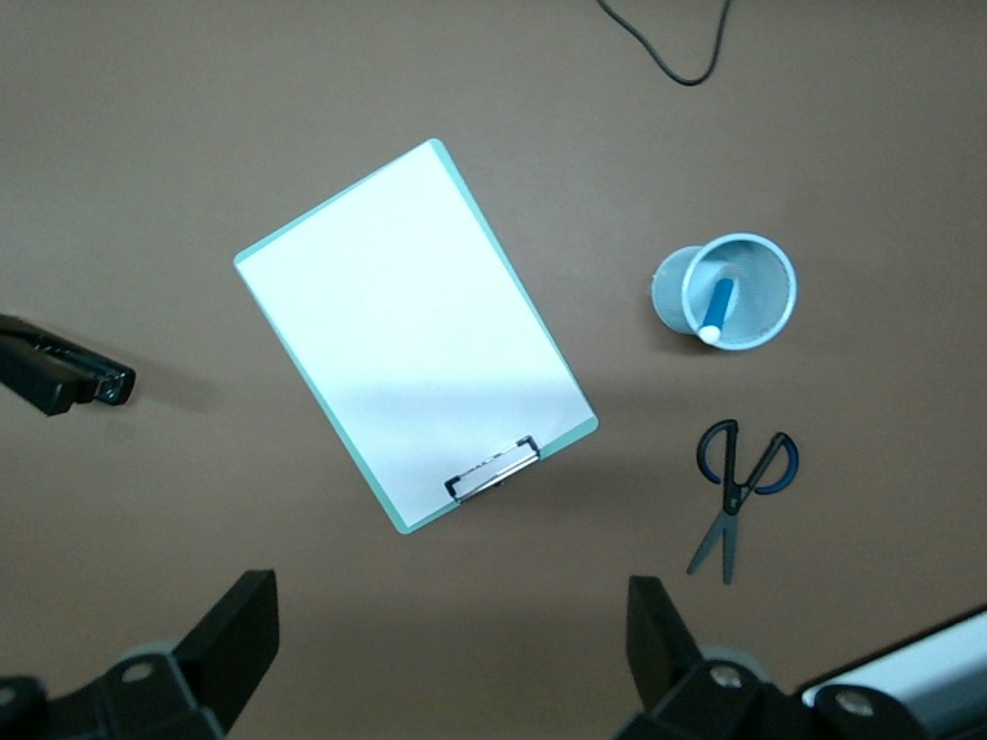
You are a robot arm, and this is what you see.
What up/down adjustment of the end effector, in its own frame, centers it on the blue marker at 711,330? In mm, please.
Up by 58 mm.

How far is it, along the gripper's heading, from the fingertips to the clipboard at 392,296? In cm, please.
Around 40.5 cm.

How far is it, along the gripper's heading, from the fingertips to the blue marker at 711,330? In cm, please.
Around 28.8 cm.

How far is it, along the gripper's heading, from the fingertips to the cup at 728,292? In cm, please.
Around 34.6 cm.

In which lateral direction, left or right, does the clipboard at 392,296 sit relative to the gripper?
Left.

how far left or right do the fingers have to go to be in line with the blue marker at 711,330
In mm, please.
Right by 174 mm.

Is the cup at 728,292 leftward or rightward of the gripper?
Right.

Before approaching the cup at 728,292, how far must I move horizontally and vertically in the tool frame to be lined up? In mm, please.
Right by 208 mm, then up by 88 mm.

